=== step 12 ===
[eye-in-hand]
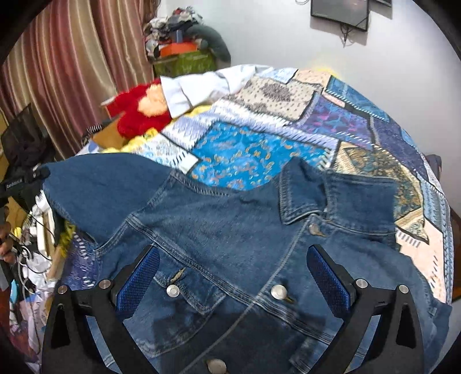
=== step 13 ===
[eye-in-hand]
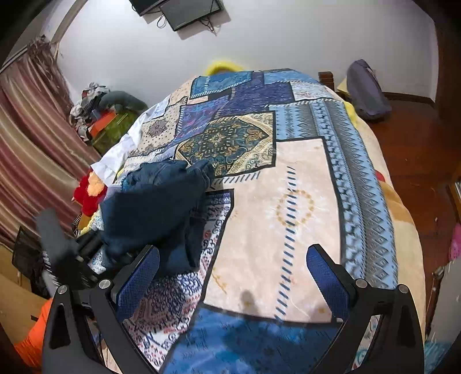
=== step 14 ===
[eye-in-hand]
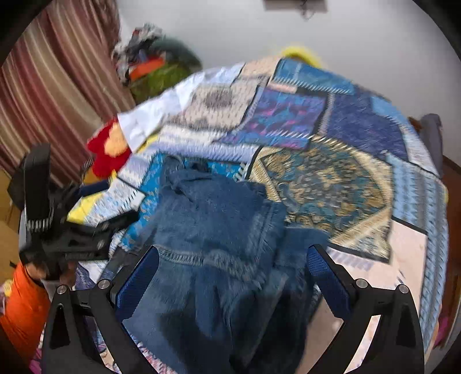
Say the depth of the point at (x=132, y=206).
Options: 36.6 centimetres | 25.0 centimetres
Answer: 36.6 centimetres
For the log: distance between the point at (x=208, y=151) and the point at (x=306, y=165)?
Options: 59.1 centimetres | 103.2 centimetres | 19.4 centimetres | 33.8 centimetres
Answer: 19.4 centimetres
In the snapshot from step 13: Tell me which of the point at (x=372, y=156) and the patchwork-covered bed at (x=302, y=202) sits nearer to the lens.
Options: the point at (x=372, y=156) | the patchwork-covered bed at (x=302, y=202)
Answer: the patchwork-covered bed at (x=302, y=202)
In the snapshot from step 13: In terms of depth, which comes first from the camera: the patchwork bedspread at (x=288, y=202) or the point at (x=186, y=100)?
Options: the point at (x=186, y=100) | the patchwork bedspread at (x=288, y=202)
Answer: the patchwork bedspread at (x=288, y=202)
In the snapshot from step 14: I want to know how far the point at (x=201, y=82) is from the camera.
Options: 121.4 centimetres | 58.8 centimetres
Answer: 58.8 centimetres
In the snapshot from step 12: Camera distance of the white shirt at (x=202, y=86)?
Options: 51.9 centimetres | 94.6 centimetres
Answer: 51.9 centimetres
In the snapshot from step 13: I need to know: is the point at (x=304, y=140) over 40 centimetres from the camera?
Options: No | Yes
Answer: No
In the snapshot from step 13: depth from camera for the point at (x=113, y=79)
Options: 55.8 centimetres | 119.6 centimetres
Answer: 119.6 centimetres
